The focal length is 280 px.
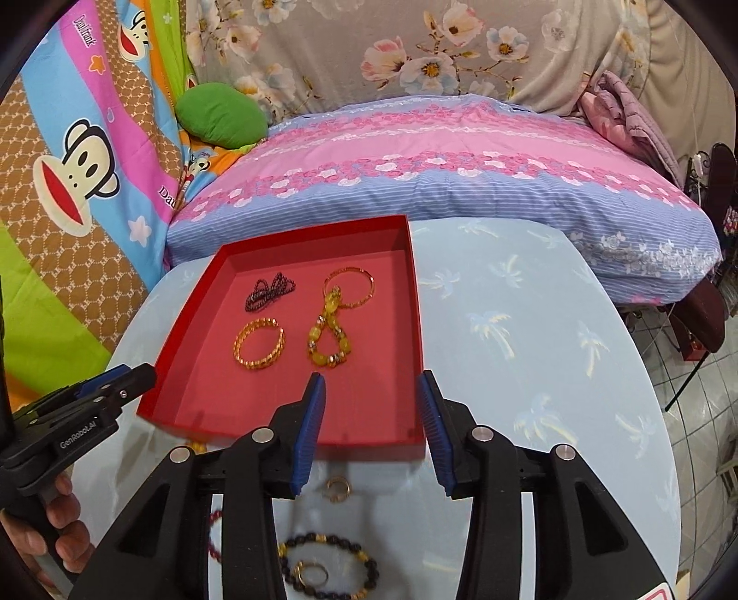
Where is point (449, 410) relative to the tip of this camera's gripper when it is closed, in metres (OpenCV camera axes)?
(0.026, -0.003, -0.039)

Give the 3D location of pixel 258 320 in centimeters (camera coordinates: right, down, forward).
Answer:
(-11.6, 1.0, 28.3)

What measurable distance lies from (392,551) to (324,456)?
0.270 ft

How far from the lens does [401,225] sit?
1.004 feet

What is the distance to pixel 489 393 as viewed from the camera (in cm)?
19.8

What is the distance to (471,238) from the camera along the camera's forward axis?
12.91 inches

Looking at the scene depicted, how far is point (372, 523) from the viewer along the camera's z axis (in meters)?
0.15

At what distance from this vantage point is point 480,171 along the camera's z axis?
0.39 metres

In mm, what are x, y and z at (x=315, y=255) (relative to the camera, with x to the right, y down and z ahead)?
(-67, -67, 341)

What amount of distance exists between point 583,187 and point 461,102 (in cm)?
66.4

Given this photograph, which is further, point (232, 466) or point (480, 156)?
point (480, 156)

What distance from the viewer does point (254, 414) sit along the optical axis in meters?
0.22

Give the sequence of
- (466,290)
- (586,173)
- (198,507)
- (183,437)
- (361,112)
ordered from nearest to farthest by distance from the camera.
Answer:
1. (198,507)
2. (183,437)
3. (466,290)
4. (586,173)
5. (361,112)

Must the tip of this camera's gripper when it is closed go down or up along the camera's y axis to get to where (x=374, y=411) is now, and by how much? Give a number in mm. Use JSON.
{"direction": "down", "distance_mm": 39}

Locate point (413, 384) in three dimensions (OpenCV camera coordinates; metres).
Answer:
(0.033, 0.057, 0.215)

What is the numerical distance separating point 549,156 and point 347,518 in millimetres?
664

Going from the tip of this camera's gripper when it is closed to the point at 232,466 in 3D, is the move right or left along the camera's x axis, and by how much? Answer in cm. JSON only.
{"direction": "left", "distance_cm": 3.8}

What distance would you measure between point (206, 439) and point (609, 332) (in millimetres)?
371

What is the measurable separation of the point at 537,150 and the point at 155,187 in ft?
2.65

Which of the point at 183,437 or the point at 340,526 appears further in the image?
the point at 183,437

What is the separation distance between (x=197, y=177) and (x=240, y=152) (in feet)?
0.68

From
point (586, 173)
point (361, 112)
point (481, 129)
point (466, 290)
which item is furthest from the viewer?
point (361, 112)

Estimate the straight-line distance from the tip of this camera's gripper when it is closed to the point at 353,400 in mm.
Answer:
93

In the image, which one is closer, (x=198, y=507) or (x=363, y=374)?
(x=198, y=507)

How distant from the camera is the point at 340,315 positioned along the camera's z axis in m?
0.28

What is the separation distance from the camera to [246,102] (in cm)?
72.2

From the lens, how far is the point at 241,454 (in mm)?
66
